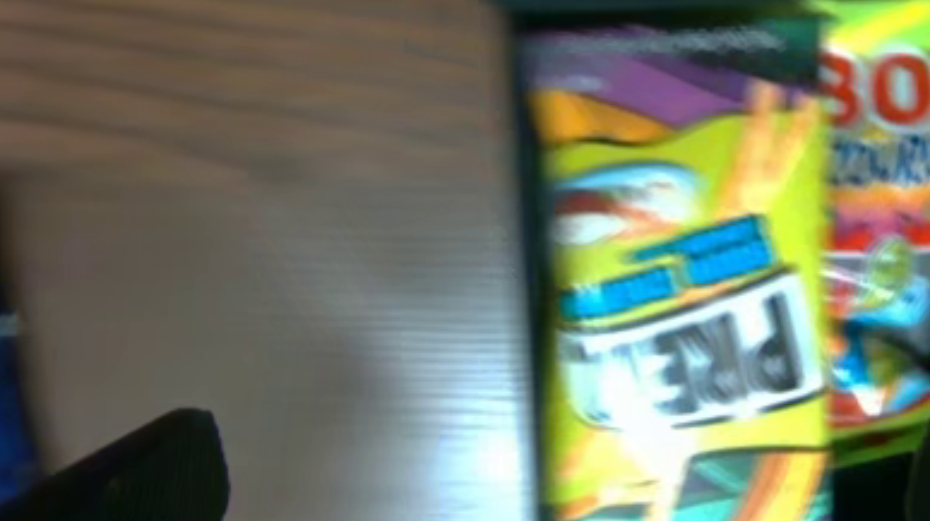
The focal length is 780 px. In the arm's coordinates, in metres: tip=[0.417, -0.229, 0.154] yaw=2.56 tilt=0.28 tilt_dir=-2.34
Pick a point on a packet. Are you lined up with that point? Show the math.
Packet: at (676, 109)
Going straight down, the gripper lands at: (534, 239)
Error right in the picture ~ 0.034 m
Error up in the picture ~ 0.033 m
Picture right, in the arm's axes = (cos(yaw), sin(yaw)) = (cos(2.56), sin(2.56)) = (-0.836, 0.549)
Picture up, in the arm's axes = (-sin(yaw), cos(yaw)) = (-0.549, -0.836)
Move = error right * picture right + error up * picture up = 0.034 * (-0.836, 0.549) + 0.033 * (-0.549, -0.836) = (-0.047, -0.009) m
Goal = tip + move = (0.417, -0.229) + (-0.047, -0.009) = (0.370, -0.238) m
Length of the move = sqrt((-0.047)**2 + (-0.009)**2) = 0.048 m
Lined up (within 0.02 m)? 0.048 >= 0.02, so no
